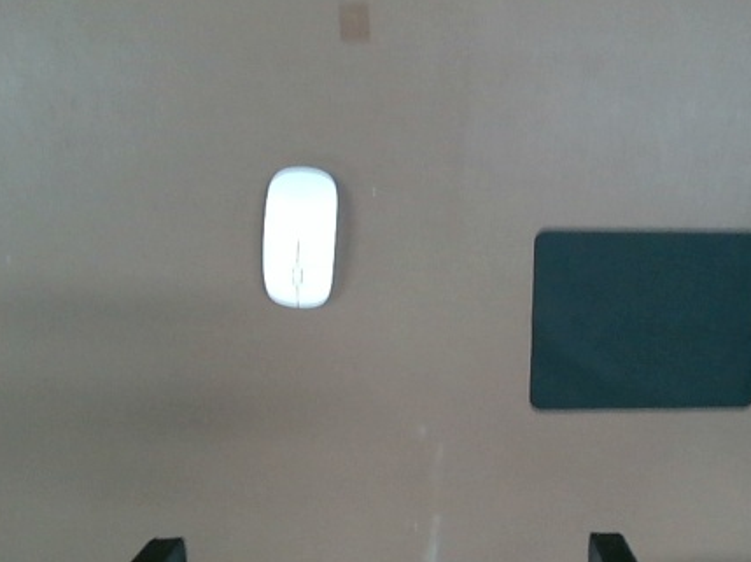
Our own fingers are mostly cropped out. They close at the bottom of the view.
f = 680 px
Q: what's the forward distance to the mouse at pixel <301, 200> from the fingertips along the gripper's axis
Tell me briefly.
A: Approx. 40.2 cm.
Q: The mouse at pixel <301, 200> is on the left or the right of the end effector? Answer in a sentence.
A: That's left.
